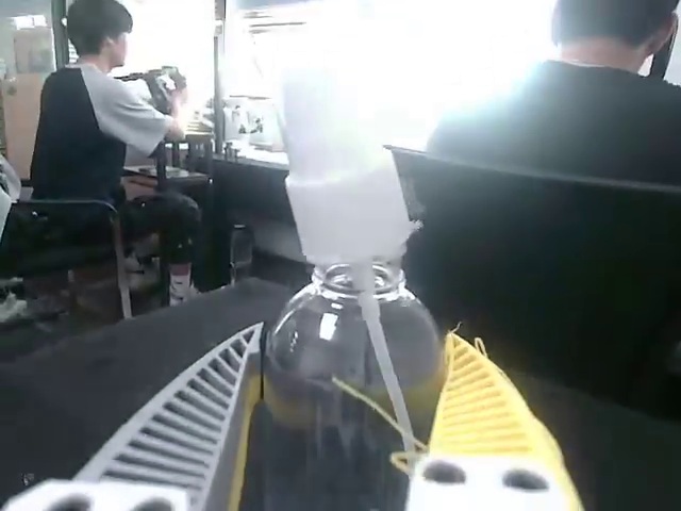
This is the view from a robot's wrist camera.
Q: From the camera's point of view, is pixel (434, 80) or pixel (585, 17) farther away? Reply in plain English.
A: My answer is pixel (434, 80).
Q: Is pixel (529, 446) at a shallower depth than pixel (26, 91)?
A: yes
Q: Which is the closer of the two, pixel (578, 54) or pixel (80, 417)? Reply in plain English.
A: That's pixel (80, 417).
Q: Estimate how far from the lens pixel (394, 20) is. Use metres. No need to be exact. Reply in plain English.
A: I'd estimate 2.46 m.
Q: Measure pixel (80, 417) to pixel (26, 91), straight line. Use metres. No need to be exact. Reply in plain English.
A: Somewhere around 2.63 m.
